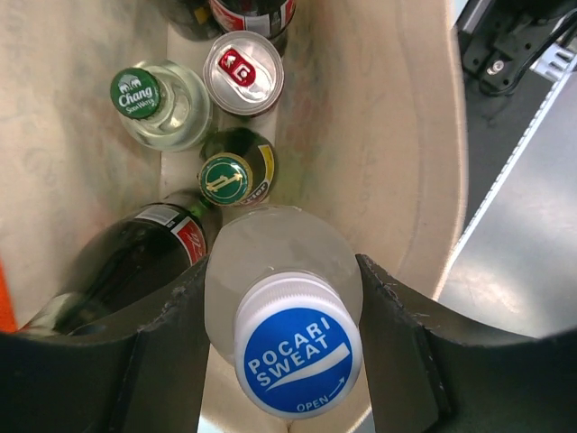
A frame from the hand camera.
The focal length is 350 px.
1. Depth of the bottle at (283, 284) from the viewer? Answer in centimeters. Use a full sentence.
The range from the camera to the bottle at (283, 284) is 9.2 centimeters.
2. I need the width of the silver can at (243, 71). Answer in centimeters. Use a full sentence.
The silver can at (243, 71) is roughly 5.1 centimeters across.
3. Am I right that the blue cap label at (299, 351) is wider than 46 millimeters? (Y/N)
N
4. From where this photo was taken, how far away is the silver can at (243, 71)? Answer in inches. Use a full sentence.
The range from the camera to the silver can at (243, 71) is 8.8 inches.
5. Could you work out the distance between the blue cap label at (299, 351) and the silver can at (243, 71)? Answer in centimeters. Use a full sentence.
The distance of the blue cap label at (299, 351) from the silver can at (243, 71) is about 19.0 centimeters.
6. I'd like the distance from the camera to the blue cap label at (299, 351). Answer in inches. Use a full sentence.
In camera coordinates, the blue cap label at (299, 351) has a depth of 3.3 inches.
